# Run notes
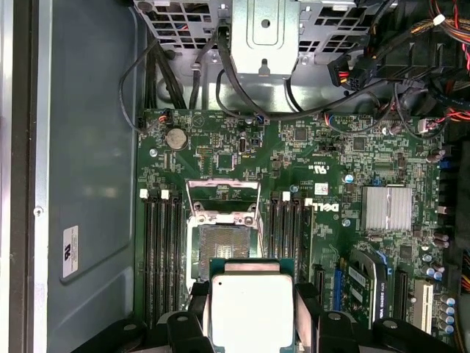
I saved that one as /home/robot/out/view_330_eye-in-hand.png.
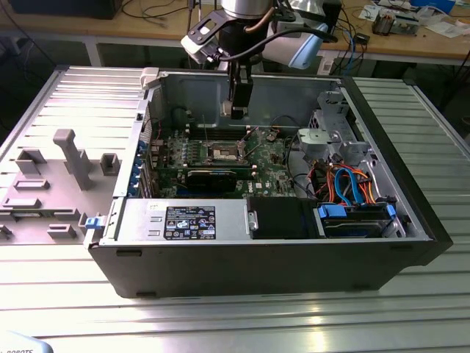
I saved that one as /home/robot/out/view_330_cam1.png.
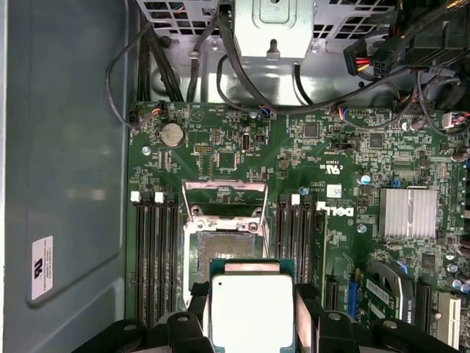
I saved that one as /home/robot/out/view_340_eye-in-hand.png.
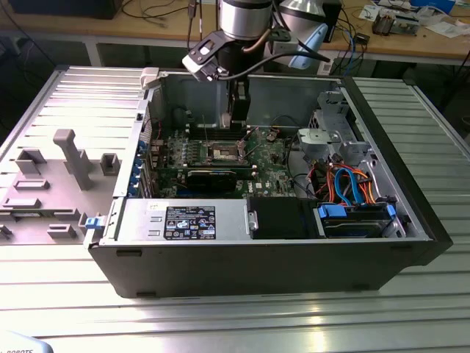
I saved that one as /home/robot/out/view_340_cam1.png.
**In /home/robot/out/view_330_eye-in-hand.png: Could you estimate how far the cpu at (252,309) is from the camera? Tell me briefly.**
Close to 14.4cm.

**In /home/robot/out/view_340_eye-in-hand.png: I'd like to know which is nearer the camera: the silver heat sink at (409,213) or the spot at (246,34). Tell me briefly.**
Going with the spot at (246,34).

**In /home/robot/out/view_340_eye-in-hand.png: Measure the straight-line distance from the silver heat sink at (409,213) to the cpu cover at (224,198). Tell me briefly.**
approx 16.0cm

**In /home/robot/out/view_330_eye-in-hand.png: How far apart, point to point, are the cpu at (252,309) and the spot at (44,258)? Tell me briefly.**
~10.7cm

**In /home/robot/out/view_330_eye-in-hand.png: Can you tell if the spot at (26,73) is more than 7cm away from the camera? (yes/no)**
Yes

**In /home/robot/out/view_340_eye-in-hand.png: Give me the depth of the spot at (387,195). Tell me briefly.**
24.8cm, roughly.

